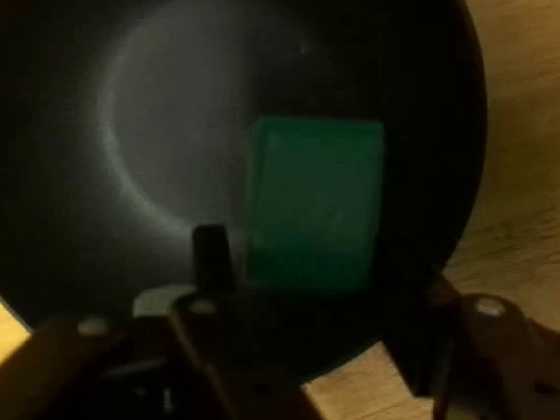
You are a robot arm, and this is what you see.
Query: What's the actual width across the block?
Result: 0.03m
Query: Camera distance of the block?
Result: 0.16m
